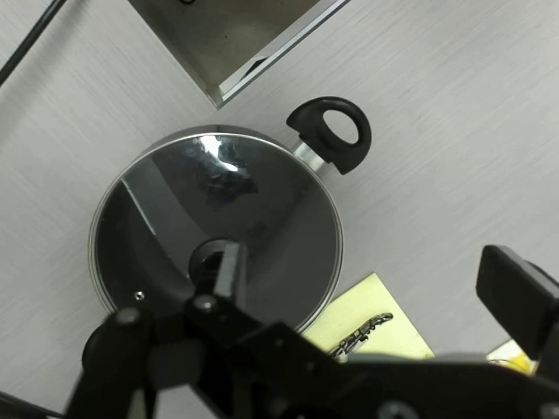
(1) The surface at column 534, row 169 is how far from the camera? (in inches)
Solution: 21.8
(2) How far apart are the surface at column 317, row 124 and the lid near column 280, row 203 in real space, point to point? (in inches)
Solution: 3.3
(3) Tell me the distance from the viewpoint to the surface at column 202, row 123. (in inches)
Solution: 18.8
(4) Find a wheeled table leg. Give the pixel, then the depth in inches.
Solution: Can't see any wheeled table leg.
